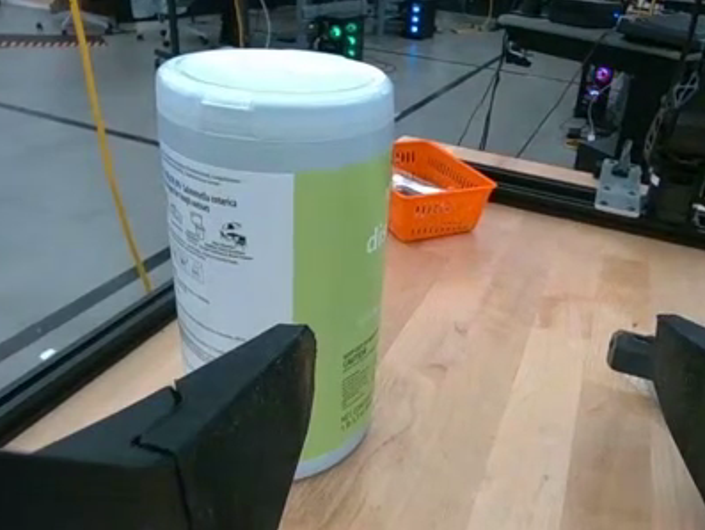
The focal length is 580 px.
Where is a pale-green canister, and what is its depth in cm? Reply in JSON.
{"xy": [274, 246], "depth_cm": 24.7}
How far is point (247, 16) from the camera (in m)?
3.916
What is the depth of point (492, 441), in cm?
36.0
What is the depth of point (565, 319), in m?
0.488
